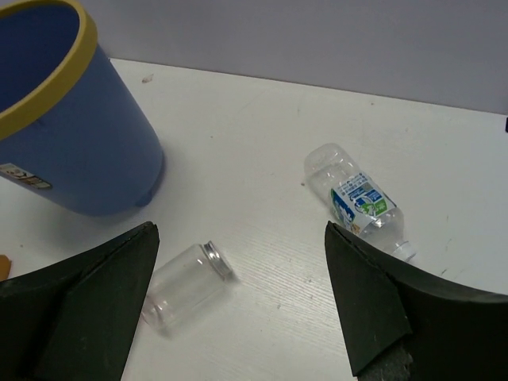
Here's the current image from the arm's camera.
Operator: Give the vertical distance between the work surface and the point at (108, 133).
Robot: 0.17 meters
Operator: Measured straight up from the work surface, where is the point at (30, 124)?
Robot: 0.26 meters
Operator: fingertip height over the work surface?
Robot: 0.32 meters
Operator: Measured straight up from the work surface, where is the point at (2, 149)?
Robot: 0.24 meters
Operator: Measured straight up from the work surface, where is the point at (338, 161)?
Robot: 0.03 meters
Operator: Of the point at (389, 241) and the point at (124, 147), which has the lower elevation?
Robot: the point at (389, 241)
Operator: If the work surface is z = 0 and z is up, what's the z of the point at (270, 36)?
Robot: 0.10 meters
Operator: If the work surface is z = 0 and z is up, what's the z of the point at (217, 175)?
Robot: 0.00 meters
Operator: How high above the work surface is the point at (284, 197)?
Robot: 0.00 meters
